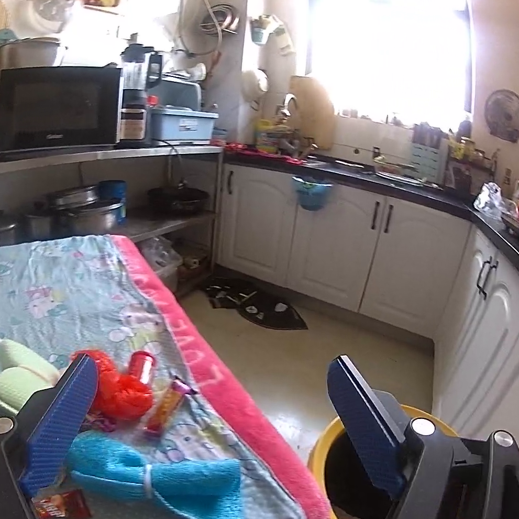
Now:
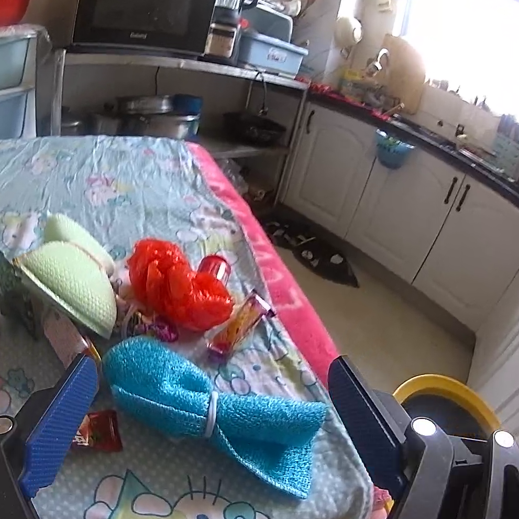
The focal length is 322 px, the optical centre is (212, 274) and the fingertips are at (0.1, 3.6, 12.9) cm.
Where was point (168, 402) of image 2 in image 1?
[114, 477]
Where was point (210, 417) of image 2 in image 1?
[147, 483]
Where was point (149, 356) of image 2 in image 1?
[94, 446]
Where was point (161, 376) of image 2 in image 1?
[104, 460]
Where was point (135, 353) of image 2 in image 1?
[84, 445]
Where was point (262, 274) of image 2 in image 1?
[184, 358]
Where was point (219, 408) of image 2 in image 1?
[152, 476]
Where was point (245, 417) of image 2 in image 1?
[172, 480]
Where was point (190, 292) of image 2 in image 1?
[116, 393]
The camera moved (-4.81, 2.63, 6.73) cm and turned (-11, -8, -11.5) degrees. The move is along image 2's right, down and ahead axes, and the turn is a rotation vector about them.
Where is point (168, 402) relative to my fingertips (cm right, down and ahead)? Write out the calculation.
Same point in image 1: (114, 477)
Lens distortion: too large to triangulate
Depth: about 18.6 cm
Right of the camera: about -2.7 cm
Down from the camera: about 7.9 cm
From the fingertips = (right, down, depth) - fingertips = (-2.7, 7.9, 18.6) - (0.1, 3.6, 12.9) = (-2.8, 4.3, 5.7) cm
Would closing now pinch that exact spot? no
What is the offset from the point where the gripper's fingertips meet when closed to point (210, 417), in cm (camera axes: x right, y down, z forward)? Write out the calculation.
Same point in image 1: (147, 483)
Lens distortion: too large to triangulate
Depth: about 18.4 cm
Right of the camera: about -0.1 cm
Down from the camera: about 8.8 cm
From the fingertips = (right, down, depth) - fingertips = (-0.1, 8.8, 18.4) - (0.1, 3.6, 12.9) = (-0.2, 5.2, 5.5) cm
Would closing now pinch that exact spot? no
